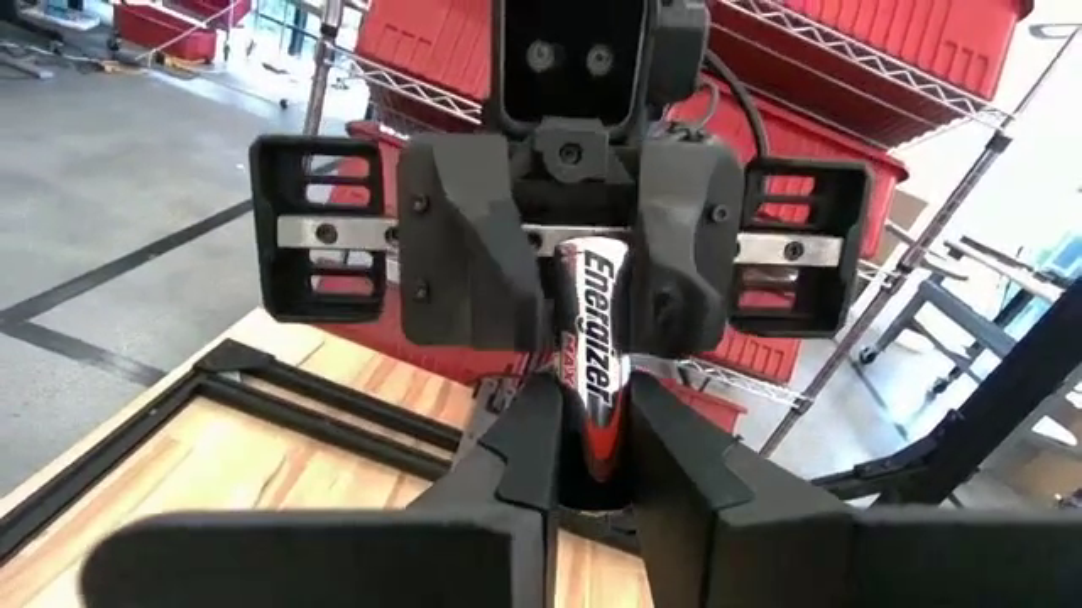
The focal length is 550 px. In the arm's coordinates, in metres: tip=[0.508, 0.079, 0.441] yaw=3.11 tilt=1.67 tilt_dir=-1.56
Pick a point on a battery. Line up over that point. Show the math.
Battery: pixel (592, 345)
Spot straight below the gripper: (596, 403)
Gap right in the picture ~ -0.006 m
Gap up in the picture ~ -0.007 m (measured parallel to the ground, though from here the point appears above the landing spot)
Picture right, in the arm's axes = (cos(yaw), sin(yaw)) = (cos(3.11), sin(3.11)) = (-1.000, 0.032)
Picture up, in the arm's axes = (-sin(yaw), cos(yaw)) = (-0.032, -1.000)
Move = gap right * picture right + gap up * picture up = -0.006 * (-1.000, 0.032) + (-0.007) * (-0.032, -1.000) = (0.006, 0.007) m
New position = tip + move = (0.508, 0.079) + (0.006, 0.007) = (0.514, 0.086) m
Distance to move = sqrt(0.006**2 + 0.007**2) = 0.009 m
Lined up to begin with (within 0.02 m)? 0.009 < 0.02, so yes
